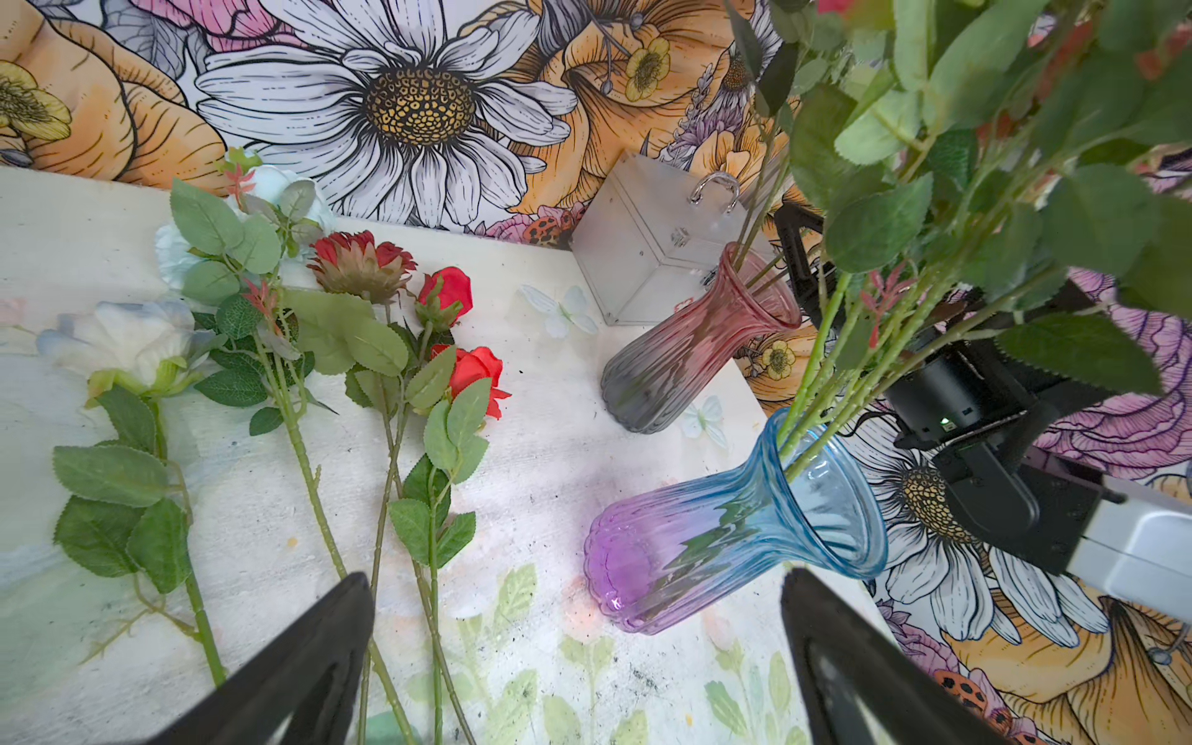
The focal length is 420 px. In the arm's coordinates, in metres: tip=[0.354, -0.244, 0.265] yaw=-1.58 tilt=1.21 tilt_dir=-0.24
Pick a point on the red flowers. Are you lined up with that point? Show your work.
Red flowers: at (473, 370)
Where the gripper would land if lowered straight down: (383, 675)
Gap right in the picture ≈ 0.011 m
Gap up in the picture ≈ 0.200 m
Picture right, in the arm's axes = (cos(yaw), sin(yaw)) = (cos(-1.58), sin(-1.58)) = (-0.009, -1.000)
Picture up, in the arm's axes = (-sin(yaw), cos(yaw)) = (1.000, -0.009)
Move = gap right * picture right + gap up * picture up = 0.011 * (-0.009, -1.000) + 0.200 * (1.000, -0.009) = (0.200, -0.013) m
Target = tip + move = (0.354, -0.244) + (0.200, -0.013) = (0.554, -0.257) m
Length of the move = sqrt(0.200^2 + (-0.013)^2) = 0.200 m
Lined up (within 0.02 m)? 0.200 >= 0.02, so no
